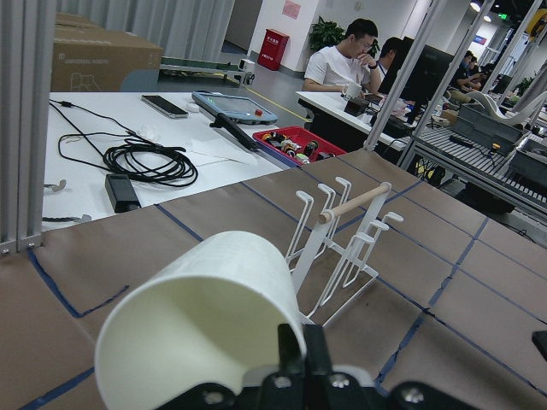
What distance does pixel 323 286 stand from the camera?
68.4 centimetres

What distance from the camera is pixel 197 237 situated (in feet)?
2.239

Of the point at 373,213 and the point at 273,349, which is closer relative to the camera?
the point at 273,349

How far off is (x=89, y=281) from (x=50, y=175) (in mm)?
405

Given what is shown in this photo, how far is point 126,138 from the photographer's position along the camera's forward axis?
1.062 m

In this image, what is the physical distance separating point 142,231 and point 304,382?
0.573 meters

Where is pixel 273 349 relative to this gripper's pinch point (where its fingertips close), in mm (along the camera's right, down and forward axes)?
(-13, 16, 42)

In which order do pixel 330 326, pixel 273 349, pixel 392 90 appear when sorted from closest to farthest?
pixel 273 349, pixel 330 326, pixel 392 90

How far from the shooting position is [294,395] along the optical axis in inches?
4.22

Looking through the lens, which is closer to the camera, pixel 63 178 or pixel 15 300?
pixel 15 300

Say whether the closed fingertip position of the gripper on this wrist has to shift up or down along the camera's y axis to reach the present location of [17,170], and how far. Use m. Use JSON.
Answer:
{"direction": "up", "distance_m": 0.100}

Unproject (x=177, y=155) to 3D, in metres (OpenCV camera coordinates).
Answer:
(-0.262, -0.136, 1.059)

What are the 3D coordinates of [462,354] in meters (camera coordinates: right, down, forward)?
(0.309, 0.245, 0.653)

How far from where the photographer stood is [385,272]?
31.03 inches

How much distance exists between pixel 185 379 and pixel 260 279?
0.064 meters

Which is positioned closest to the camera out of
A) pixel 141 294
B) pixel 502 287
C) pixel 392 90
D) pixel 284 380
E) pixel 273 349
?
pixel 284 380

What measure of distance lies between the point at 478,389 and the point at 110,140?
0.972 metres

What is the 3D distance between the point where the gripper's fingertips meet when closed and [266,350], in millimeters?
49

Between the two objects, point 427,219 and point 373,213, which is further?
point 427,219

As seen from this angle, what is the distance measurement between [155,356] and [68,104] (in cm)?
115.8

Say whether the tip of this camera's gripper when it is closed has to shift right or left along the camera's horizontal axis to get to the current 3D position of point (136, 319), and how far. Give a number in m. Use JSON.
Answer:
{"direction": "left", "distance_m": 0.071}

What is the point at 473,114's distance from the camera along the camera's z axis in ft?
7.328

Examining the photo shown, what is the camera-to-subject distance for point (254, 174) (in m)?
1.149

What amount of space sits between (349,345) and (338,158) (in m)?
0.783

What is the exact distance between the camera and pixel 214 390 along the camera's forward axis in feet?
0.346

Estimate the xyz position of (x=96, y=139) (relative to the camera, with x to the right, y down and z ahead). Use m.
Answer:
(-0.462, -0.173, 1.020)

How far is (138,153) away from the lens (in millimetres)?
1023
